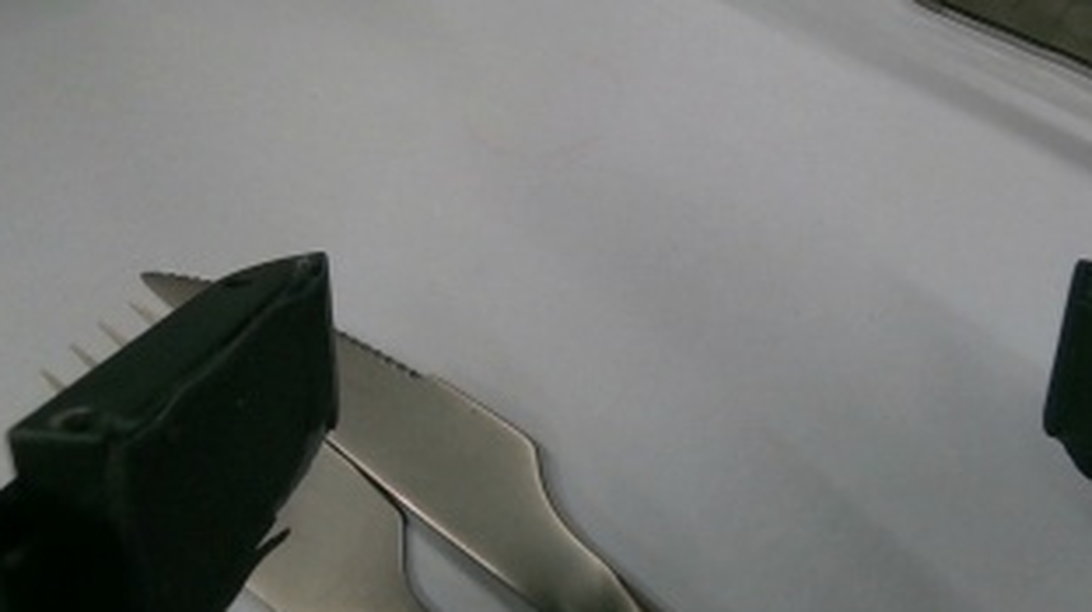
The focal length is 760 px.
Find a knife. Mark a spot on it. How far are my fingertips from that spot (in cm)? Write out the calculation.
Where the fingertips would meet: at (671, 268), depth ≈ 11.2 cm
Knife: at (439, 452), depth ≈ 13.0 cm
Forward = object depth − fingertip depth = 13.0 − 11.2 = 1.8 cm
Right of the fingertips ≈ -3.8 cm
Down from the fingertips ≈ 3.3 cm
Distance = √(forward² + right² + down²) = √(1.8² + (-3.8)² + 3.3²) = 5.3 cm
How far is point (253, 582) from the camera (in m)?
0.12
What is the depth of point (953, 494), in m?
0.12
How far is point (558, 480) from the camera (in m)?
0.13
